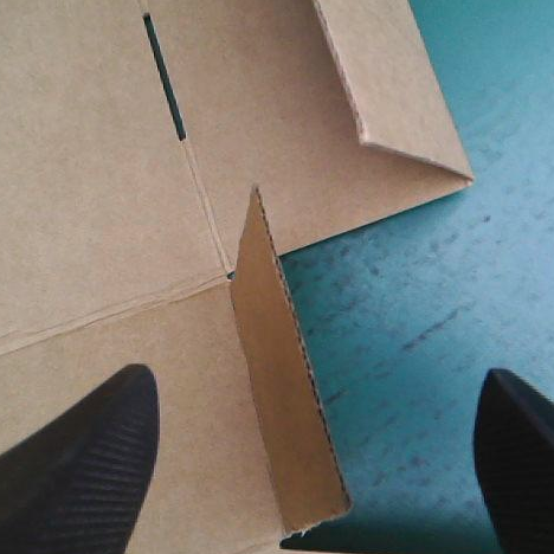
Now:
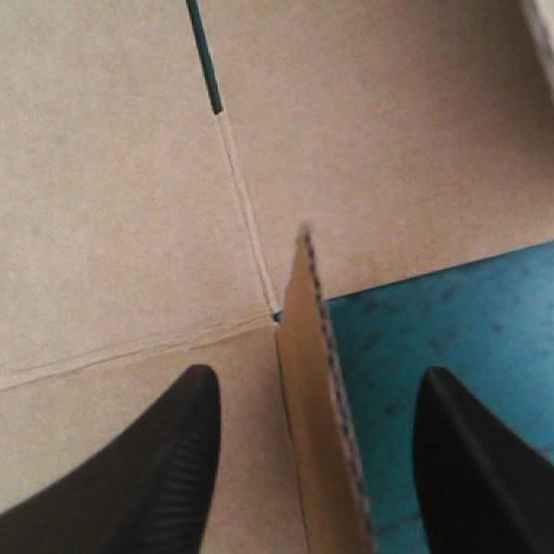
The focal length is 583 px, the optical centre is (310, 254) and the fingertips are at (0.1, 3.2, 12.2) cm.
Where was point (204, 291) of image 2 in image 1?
[176, 263]
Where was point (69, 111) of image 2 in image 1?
[68, 141]
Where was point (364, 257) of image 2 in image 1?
[288, 230]
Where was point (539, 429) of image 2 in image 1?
[404, 332]
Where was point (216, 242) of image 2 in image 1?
[184, 227]
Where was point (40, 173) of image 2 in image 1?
[46, 185]
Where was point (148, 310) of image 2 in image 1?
[135, 279]
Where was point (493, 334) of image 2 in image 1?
[373, 275]
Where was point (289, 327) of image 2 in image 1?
[242, 273]
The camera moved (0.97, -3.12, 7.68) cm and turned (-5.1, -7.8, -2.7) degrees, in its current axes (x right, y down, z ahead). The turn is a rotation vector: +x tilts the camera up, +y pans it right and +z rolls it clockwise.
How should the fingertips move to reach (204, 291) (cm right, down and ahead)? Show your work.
Same point in image 1: (176, 263)
Lens distortion: small
Corrected for the turn = (176, 263) rotated by (5.1, 7.8, 2.7) degrees = (258, 207)
Shift in y = 207 − 291 = -84 px
Pixels from centre = 207 − 254 = -47 px
Depth = (focal length × move down − pixels from centre × move ahead) / shift = (583 × (-3.12) − (-47) × 7.68) / (-84) = (-1818.96 − (-360.96)) / (-84) = -1458 / (-84) = 17.4 cm
Right of the camera = (x − centre x) × depth / focal length = (204 − 310) × 17.4 / 583 = -3.2 cm
Down from the camera = (y − centre y) × depth / focal length = (291 − 254) × 17.4 / 583 = 1.1 cm
Offset = (right, down, depth) − fingertips = (-3.2, 1.1, 17.4) − (0.1, 3.2, 12.2) = (-3.3, -2.1, 5.2) cm
Would the fingertips close on that exact spot? no
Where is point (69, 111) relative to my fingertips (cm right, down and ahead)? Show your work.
Same point in image 1: (68, 141)
Lens distortion: small
Corrected for the turn = (68, 141) rotated by (5.1, 7.8, 2.7) degrees = (159, 83)
Shift in x = 159 − 69 = 90 px
Pixels from centre = 159 − 310 = -151 px
Depth = (focal length × move right − pixels from centre × move ahead) / shift = (583 × 0.97 − (-151) × 7.68) / 90 = (565.51 − (-1159.68)) / 90 = 1725.19 / 90 = 19.2 cm
Right of the camera ≈ -7.8 cm
Down from the camera ≈ -4.6 cm
Offset = (right, down, depth) − fingertips = (-7.8, -4.6, 19.2) − (0.1, 3.2, 12.2) = (-7.9, -7.8, 7.0) cm
Would the fingertips close on that exact spot? no
